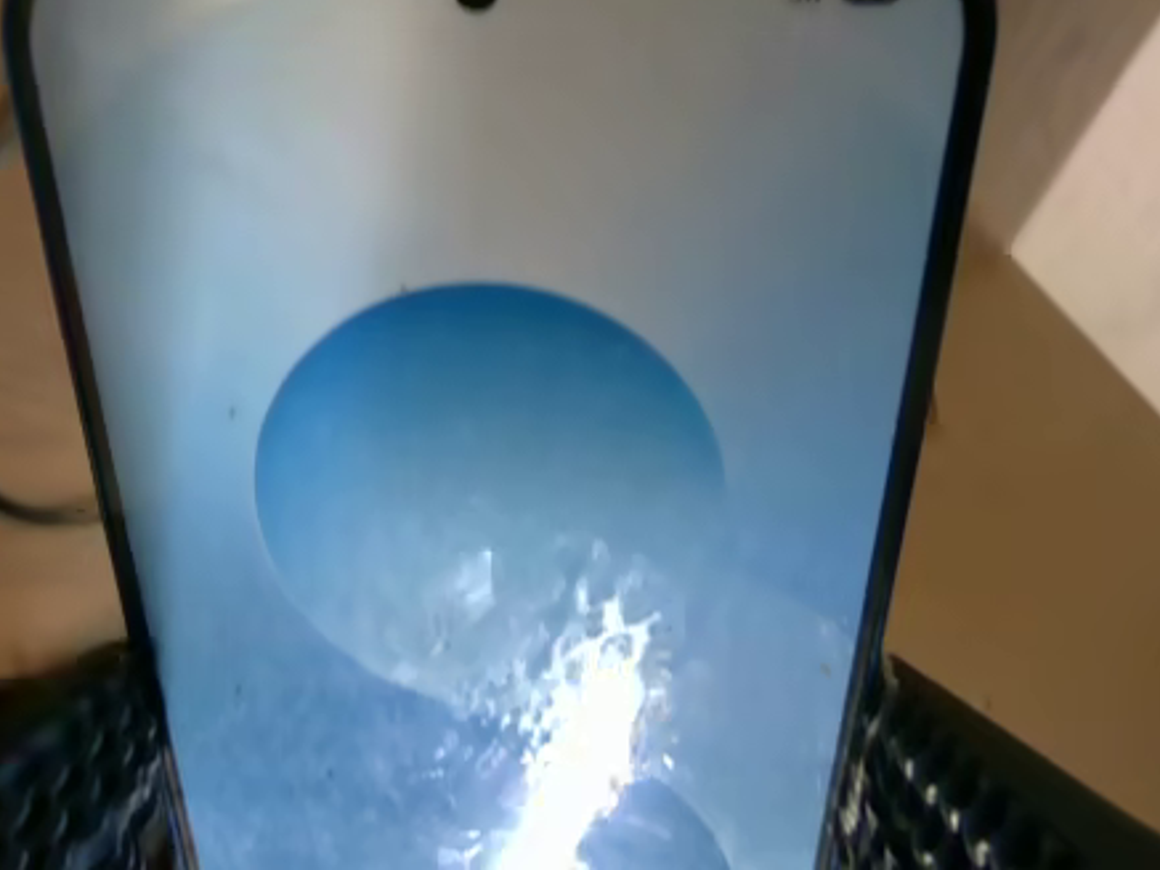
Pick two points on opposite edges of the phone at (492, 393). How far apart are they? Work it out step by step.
Physical span ~ 7.9 cm
Edges: (80, 393), (927, 393)
Apparent span = 927 - 80 = 847 px
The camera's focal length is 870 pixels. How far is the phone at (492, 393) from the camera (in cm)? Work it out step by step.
Distance from the camera = focal length * physical span / apparent span = 870 * 7.9 / 847 = 8.1 cm
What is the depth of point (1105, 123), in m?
0.61
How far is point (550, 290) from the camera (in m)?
0.08
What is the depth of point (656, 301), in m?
0.08
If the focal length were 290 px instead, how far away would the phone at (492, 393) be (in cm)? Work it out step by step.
Distance from the camera = focal length * physical span / apparent span = 290 * 7.9 / 847 = 2.7 cm
